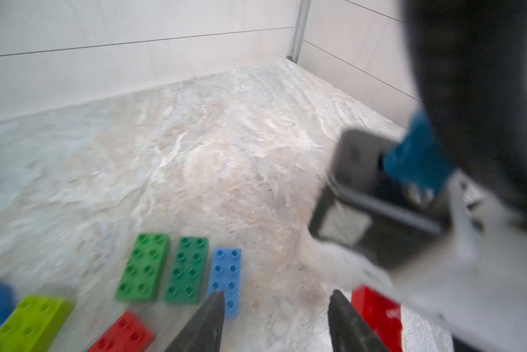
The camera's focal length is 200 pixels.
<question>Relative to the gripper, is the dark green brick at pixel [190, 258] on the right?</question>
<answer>Nope</answer>
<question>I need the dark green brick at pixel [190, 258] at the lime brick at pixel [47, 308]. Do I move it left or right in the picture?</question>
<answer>left</answer>
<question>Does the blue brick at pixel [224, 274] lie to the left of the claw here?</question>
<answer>Yep</answer>
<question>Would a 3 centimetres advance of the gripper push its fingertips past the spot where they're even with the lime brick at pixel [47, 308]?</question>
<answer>Nope</answer>
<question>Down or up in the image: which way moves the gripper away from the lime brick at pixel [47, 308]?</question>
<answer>up</answer>
